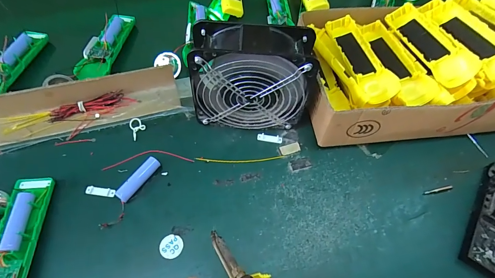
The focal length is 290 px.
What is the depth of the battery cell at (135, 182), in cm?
37.7
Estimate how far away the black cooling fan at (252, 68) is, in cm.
38.8
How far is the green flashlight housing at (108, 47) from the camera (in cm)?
49.7
